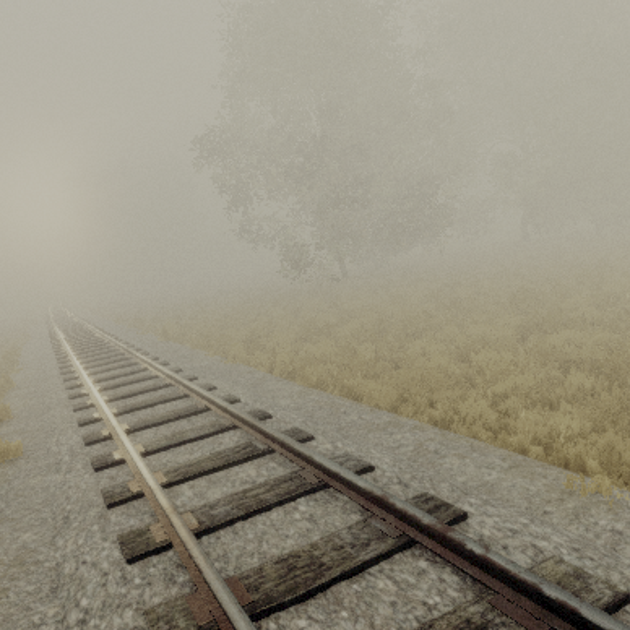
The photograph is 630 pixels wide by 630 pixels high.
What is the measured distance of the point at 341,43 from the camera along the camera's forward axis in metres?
25.1

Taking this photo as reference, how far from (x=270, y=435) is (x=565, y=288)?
1227 centimetres

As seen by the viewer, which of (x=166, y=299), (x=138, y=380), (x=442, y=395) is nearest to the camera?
(x=442, y=395)

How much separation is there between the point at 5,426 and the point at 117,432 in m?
4.62

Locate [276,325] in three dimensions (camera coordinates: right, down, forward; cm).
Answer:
(-140, 41, 1808)

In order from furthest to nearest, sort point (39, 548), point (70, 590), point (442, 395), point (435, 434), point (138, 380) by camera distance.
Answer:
point (138, 380) > point (442, 395) > point (435, 434) > point (39, 548) > point (70, 590)

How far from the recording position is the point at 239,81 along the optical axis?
96.6ft

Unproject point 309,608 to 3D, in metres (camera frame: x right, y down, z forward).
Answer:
(-0.05, 1.93, 3.32)

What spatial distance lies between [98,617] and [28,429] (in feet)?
22.6

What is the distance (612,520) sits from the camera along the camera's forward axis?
13.8 feet

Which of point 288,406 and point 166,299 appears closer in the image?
point 288,406

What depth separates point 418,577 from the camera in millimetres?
3528

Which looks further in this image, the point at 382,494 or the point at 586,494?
the point at 586,494

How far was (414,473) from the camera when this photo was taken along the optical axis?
5.12 metres

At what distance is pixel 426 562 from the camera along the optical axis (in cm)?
367

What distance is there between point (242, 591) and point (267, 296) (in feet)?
84.2

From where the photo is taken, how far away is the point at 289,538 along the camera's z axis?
13.7 ft

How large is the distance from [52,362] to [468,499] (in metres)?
15.5

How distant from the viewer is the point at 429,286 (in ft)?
71.7

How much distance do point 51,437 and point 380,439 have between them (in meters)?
5.61

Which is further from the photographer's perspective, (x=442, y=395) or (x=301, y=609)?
(x=442, y=395)
